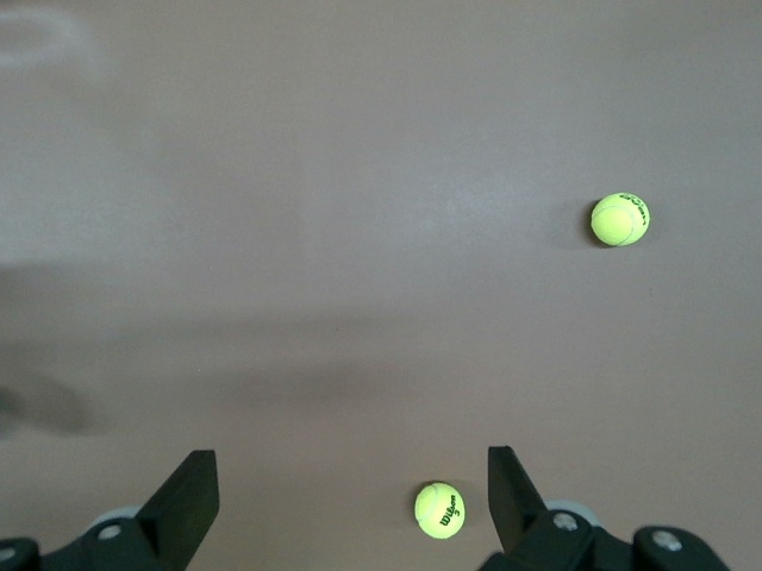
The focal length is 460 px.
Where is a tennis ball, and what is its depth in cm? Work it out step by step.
Position in the image: (620, 214)
Edge pixels: (620, 193), (620, 245)
Span in the image = 245 − 193 = 52 px
Real span ≈ 6.6 cm
Distance from the camera = focal length × real span / span in the image = 460 × 6.6 / 52 = 58.4 cm
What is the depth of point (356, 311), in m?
0.639
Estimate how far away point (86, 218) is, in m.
0.638
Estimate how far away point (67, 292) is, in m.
0.649
